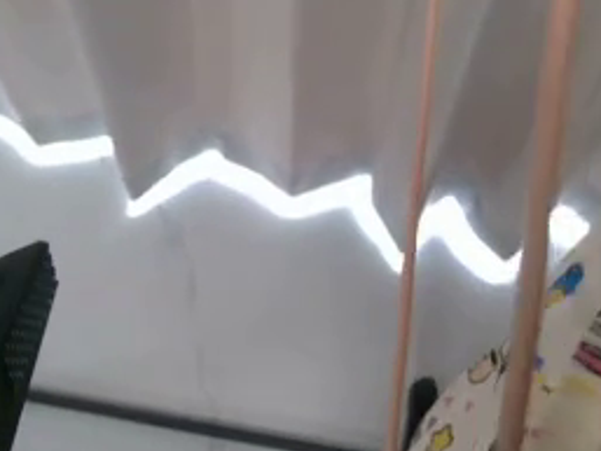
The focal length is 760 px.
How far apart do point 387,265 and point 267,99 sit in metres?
0.322

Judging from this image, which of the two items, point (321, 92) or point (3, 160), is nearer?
point (321, 92)

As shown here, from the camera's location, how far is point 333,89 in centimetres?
96.9

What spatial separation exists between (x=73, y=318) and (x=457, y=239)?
0.587 metres

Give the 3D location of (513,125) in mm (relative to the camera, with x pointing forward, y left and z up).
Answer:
(921, -255, 119)

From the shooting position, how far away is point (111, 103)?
40.19 inches

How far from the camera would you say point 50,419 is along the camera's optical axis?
105.2 cm

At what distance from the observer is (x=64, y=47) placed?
1.009 metres

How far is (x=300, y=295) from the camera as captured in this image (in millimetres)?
1138

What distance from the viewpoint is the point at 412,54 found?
2.872 feet

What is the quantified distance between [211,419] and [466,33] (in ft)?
2.034

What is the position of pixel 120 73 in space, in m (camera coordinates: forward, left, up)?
(0.987, 0.232, 0.195)

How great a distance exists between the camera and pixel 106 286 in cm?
113.2

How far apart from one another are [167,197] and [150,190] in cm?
2.8

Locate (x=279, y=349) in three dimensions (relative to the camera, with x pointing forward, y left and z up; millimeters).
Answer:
(1107, 30, -183)

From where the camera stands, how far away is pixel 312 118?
1027 millimetres

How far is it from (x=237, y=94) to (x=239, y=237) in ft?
0.773

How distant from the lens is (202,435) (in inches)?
41.52

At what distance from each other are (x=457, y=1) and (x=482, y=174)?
30.4 cm

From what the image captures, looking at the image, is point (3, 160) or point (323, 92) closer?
point (323, 92)
